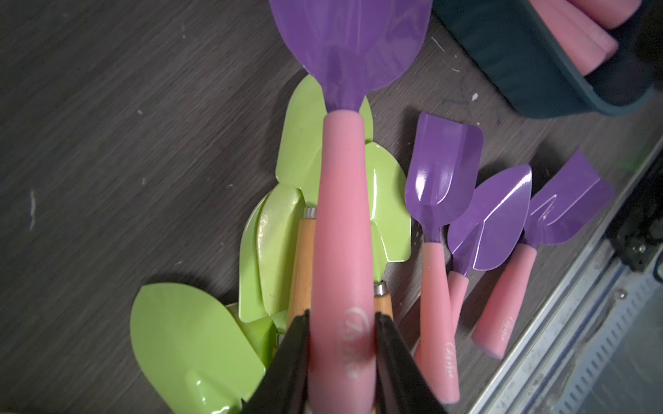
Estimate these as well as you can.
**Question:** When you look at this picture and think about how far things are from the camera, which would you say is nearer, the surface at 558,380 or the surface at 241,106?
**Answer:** the surface at 241,106

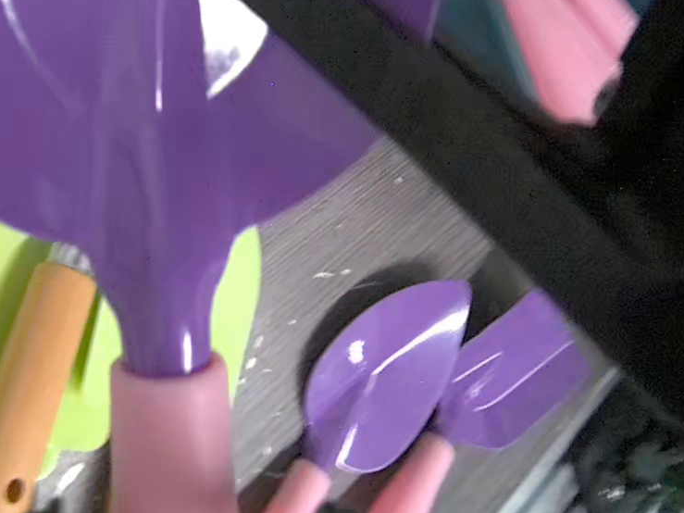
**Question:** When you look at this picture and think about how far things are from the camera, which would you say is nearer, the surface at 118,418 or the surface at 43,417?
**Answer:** the surface at 118,418

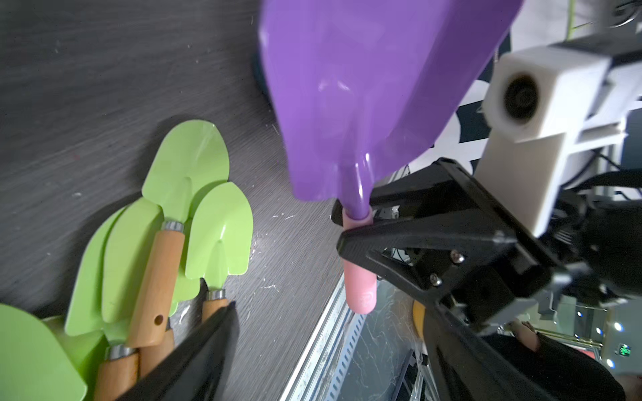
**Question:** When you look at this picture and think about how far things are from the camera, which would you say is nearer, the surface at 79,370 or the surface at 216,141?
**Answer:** the surface at 79,370

